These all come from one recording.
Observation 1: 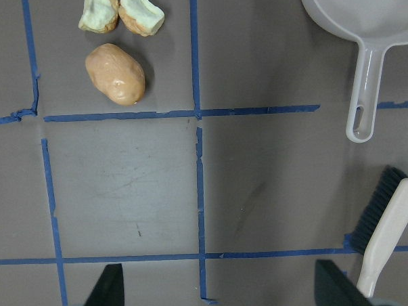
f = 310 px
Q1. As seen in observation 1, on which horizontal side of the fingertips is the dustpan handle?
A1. right

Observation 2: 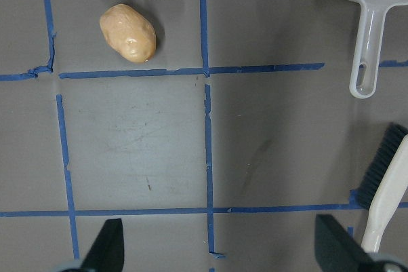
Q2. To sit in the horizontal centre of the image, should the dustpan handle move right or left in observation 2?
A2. left

